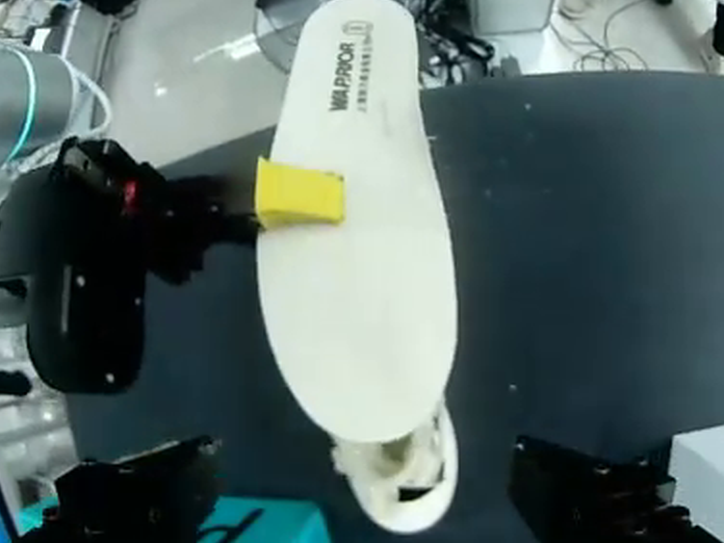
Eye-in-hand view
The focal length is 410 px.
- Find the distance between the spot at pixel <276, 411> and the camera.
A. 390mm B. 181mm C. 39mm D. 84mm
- A
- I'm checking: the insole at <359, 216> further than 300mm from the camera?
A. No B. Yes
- A
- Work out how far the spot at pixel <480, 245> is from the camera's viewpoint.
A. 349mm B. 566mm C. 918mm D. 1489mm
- A
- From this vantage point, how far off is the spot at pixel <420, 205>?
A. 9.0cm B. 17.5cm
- B
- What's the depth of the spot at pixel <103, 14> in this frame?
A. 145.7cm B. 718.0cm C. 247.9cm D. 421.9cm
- A
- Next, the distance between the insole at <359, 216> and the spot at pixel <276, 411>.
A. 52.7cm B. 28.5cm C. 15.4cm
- B
